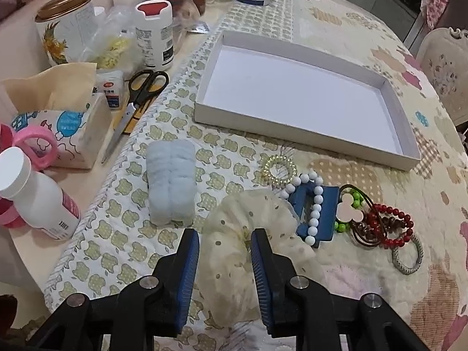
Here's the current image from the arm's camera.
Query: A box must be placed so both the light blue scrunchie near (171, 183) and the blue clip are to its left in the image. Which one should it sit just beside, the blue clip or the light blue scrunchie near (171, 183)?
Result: the blue clip
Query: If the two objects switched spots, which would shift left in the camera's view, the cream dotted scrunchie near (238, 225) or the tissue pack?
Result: the cream dotted scrunchie
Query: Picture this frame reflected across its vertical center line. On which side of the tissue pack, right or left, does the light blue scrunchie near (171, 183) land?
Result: left
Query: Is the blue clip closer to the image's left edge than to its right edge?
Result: no
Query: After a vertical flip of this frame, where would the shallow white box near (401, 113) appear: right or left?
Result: right
